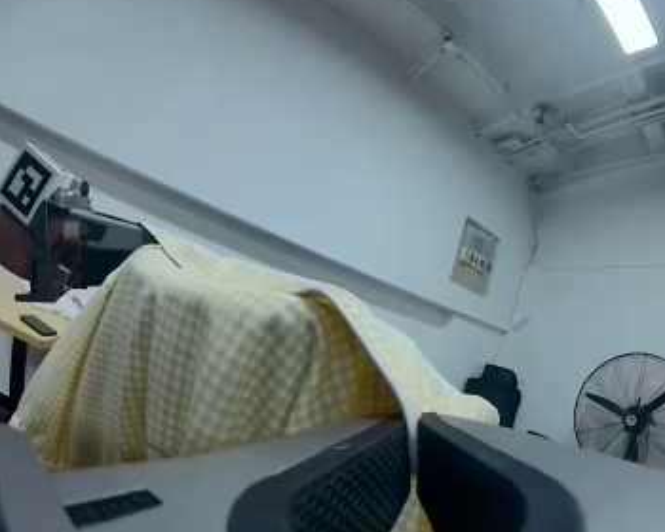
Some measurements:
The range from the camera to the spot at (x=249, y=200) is 5.4 ft.
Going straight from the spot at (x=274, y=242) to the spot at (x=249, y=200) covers 0.9 ft.
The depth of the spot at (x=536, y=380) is 6.0 ft.
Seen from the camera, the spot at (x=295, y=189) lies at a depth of 5.6 ft.
